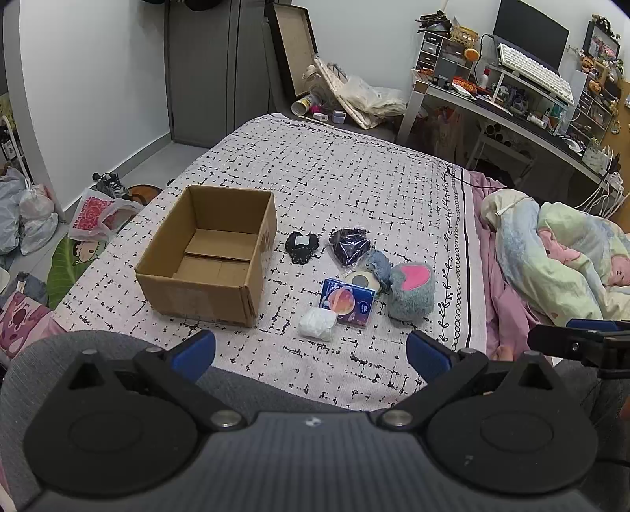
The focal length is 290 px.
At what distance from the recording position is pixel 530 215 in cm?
49.8

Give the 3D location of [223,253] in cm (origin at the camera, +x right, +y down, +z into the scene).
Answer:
(-14.7, -1.4, 47.5)

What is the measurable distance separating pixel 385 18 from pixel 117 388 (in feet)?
4.55

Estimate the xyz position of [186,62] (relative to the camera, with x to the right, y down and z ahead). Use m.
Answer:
(-0.710, -1.133, 1.260)

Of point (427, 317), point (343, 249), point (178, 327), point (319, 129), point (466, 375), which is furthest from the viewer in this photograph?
point (319, 129)

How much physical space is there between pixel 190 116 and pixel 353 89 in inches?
42.61

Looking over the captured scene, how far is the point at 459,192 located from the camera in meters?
0.70

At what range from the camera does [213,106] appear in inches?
56.60

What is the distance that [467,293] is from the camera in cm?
47.9

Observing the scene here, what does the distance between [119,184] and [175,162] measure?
41.7 cm

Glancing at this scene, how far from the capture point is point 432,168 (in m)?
0.75

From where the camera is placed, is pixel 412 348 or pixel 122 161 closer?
pixel 412 348

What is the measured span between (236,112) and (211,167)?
1.02m

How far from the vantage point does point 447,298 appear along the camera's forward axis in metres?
0.46

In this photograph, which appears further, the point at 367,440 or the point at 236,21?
the point at 236,21

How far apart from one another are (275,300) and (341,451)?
0.38 meters

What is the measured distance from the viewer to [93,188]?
1.12m

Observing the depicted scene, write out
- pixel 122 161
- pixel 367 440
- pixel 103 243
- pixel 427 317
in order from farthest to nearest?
1. pixel 122 161
2. pixel 103 243
3. pixel 427 317
4. pixel 367 440

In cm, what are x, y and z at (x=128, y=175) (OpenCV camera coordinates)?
(-103.8, -49.6, 138.0)

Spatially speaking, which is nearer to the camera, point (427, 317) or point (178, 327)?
point (178, 327)

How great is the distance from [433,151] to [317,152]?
0.63 metres

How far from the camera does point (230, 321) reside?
39.4 cm

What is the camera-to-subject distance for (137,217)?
506 mm
